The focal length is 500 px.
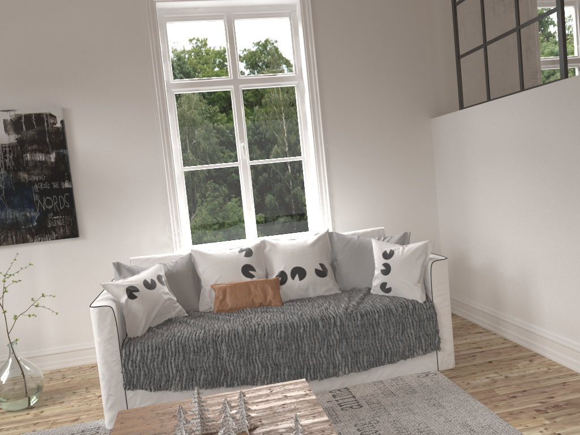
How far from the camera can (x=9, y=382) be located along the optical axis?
2825 mm

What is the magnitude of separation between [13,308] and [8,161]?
39.9 inches

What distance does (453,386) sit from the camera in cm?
263

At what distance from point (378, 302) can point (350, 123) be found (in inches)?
62.5

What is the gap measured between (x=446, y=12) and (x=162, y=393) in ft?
11.3

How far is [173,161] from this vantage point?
3670 millimetres

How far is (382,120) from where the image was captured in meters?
3.92

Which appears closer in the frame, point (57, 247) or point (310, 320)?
point (310, 320)

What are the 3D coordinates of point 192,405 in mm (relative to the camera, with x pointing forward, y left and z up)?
(2019, 391, -755)

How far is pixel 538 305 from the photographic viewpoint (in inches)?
116

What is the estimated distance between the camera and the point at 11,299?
3484 mm

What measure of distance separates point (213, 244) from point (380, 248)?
1.47m

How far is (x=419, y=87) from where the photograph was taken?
396 cm

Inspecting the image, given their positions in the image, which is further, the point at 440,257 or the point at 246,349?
the point at 440,257

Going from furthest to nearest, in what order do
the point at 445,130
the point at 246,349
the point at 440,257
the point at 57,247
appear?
the point at 445,130, the point at 57,247, the point at 440,257, the point at 246,349

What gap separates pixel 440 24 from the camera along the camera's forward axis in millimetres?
3965

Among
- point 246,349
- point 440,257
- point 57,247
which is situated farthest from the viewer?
point 57,247

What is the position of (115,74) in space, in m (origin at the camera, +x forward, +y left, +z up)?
(3.53, 1.23, 1.01)

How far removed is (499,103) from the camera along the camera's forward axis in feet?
10.2

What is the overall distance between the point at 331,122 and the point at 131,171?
60.2 inches

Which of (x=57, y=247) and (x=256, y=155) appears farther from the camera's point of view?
(x=256, y=155)

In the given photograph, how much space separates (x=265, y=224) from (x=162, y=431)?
231 cm

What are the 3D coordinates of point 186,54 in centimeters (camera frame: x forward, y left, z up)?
(381, 79, 124)
